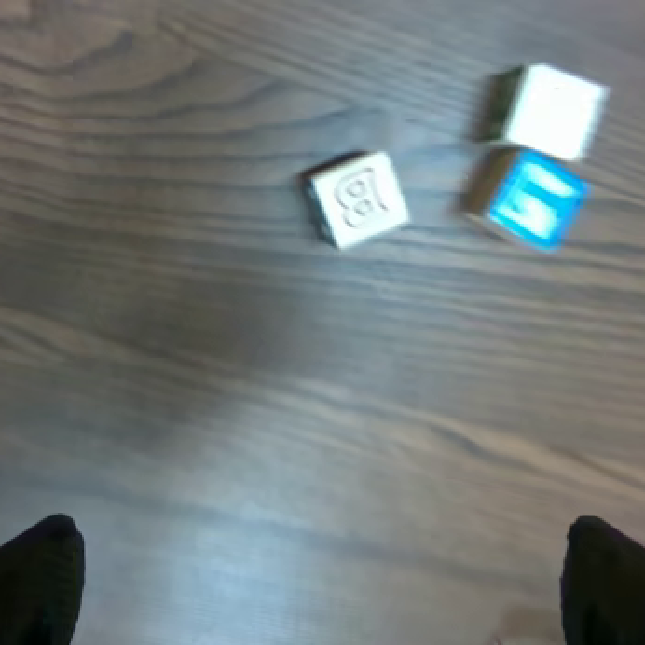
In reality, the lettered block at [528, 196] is 3.8 centimetres wide.
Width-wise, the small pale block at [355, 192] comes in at 3.1 centimetres.
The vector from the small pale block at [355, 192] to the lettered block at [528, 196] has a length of 6.9 centimetres.
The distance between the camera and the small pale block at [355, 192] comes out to 23.0 centimetres.
